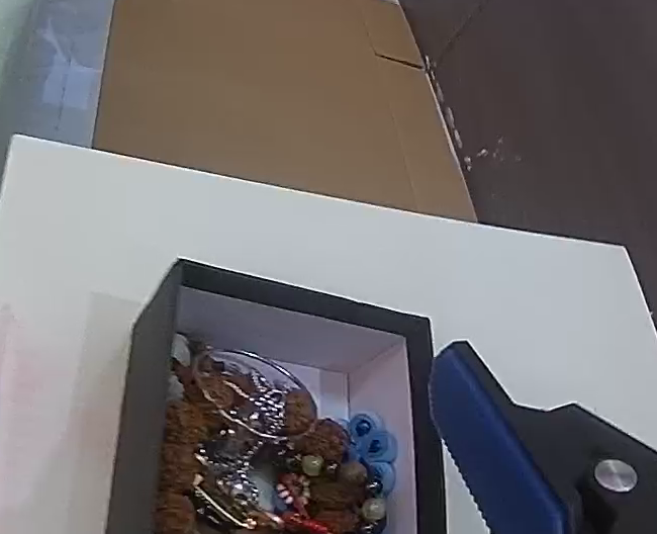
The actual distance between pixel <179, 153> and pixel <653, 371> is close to 71 cm.
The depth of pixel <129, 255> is 26 cm.
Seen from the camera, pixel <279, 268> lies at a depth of 30 cm.
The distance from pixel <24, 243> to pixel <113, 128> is 67 cm.
